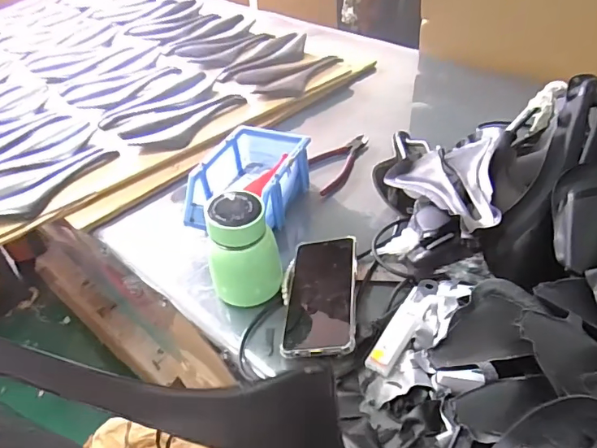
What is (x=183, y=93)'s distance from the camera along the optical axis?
0.970 m

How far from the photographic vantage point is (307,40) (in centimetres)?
111.2

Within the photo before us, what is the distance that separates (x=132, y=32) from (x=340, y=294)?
3.510 feet

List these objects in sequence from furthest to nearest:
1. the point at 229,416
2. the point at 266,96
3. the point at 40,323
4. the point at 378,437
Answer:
1. the point at 40,323
2. the point at 266,96
3. the point at 378,437
4. the point at 229,416

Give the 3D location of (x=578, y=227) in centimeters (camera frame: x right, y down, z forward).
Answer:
(26.6, 0.4, 44.8)

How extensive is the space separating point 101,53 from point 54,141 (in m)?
0.425

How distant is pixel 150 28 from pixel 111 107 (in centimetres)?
47.0

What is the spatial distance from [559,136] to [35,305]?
1837mm

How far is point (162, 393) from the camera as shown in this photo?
21.3 centimetres

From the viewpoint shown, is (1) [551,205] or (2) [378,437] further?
(1) [551,205]

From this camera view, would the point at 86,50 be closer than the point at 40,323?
Yes

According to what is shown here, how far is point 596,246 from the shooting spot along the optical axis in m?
0.439

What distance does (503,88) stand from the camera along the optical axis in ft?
3.474

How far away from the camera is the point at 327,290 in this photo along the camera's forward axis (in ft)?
1.759

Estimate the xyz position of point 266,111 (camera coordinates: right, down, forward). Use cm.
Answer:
(-5.8, -20.0, 88.3)

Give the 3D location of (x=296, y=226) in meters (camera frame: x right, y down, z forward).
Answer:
(-0.003, 0.005, 0.737)

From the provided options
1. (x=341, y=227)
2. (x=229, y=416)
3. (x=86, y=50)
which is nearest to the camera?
(x=229, y=416)

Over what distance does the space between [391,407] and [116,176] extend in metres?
0.567

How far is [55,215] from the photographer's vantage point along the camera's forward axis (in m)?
0.707

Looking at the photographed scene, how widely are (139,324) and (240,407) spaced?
1.257 m

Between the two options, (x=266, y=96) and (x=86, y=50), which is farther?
(x=86, y=50)

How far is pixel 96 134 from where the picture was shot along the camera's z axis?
0.860 meters

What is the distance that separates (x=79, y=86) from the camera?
1.049 meters
